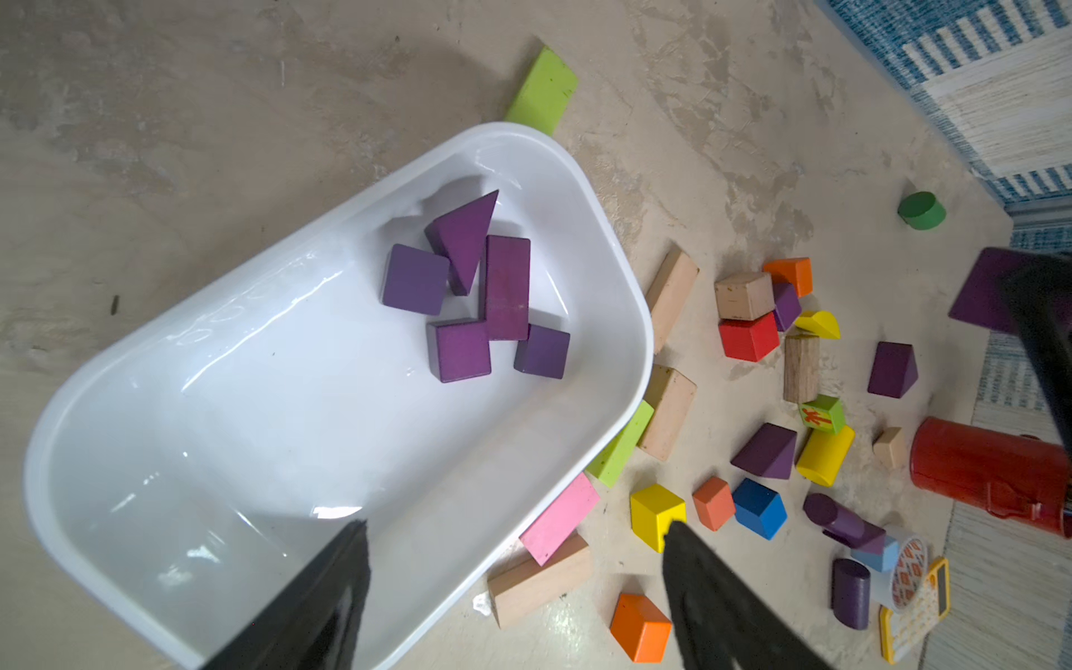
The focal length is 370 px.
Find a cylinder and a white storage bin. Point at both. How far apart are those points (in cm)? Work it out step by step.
Cylinder: at (850, 592), depth ≈ 40.5 cm
White storage bin: at (261, 417), depth ≈ 19.3 cm
Gap in the image plane ≈ 54.2 cm
Depth gap = 40.5 − 19.3 = 21.2 cm
Distance = √(gap in the image plane² + depth gap²) = √(54.2² + 21.2²) = 58.2 cm
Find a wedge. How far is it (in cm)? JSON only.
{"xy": [765, 453], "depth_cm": 33.1}
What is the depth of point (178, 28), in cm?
17.1
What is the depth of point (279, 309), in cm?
19.0
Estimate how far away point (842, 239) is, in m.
0.372
